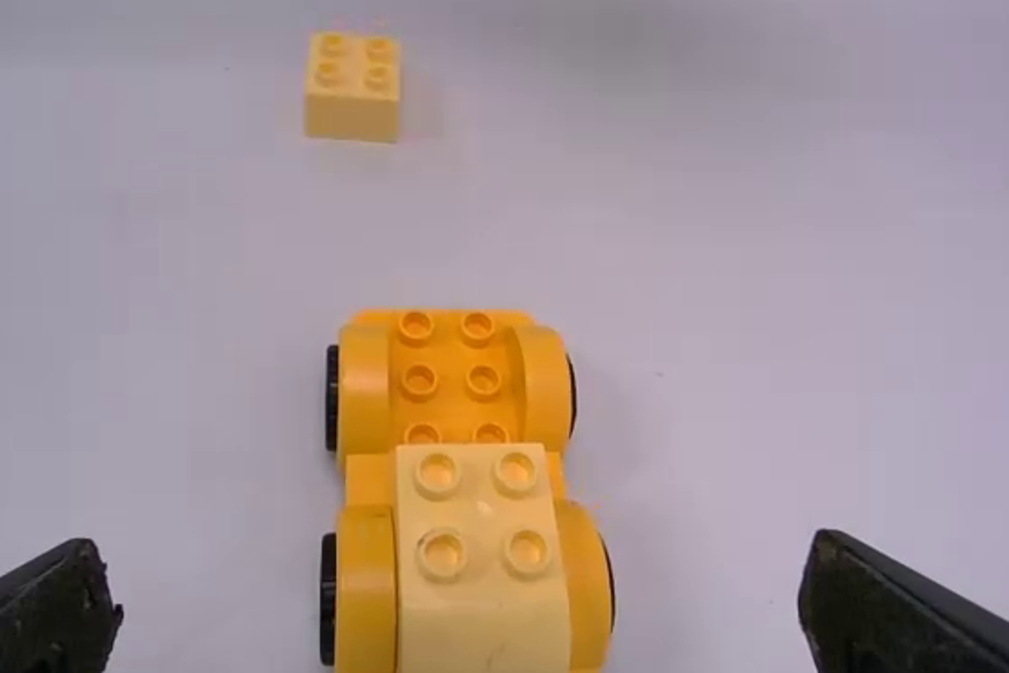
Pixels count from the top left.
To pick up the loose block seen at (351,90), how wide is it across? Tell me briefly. 3.3 cm, roughly.
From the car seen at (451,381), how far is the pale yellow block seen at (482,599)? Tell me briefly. Around 6.0 cm.
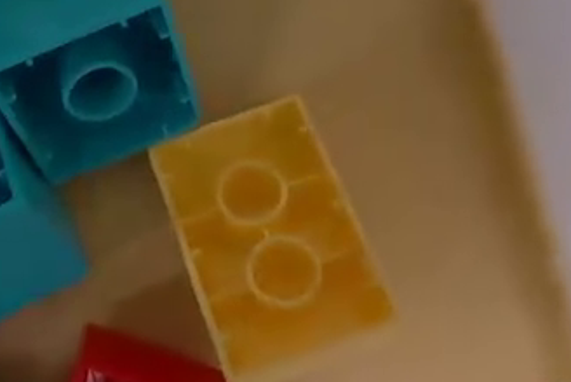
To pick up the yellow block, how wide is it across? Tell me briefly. 3.2 cm, roughly.
